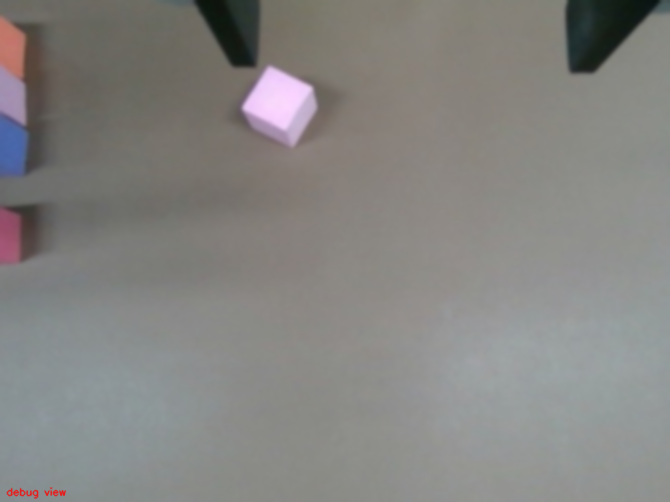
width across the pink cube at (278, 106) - 3 inches
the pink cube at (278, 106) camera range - 24 inches
